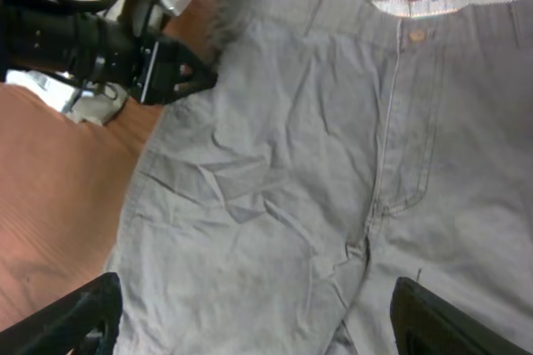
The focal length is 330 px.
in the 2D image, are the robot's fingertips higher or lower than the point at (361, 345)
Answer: Higher.
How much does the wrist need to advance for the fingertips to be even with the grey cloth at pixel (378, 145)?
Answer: 25 centimeters forward.
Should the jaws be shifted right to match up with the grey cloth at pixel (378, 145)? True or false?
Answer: true
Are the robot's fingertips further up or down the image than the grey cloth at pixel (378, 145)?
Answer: Down.
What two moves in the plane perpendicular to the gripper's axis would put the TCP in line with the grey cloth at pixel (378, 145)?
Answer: 12 centimeters right; 3 centimeters down.
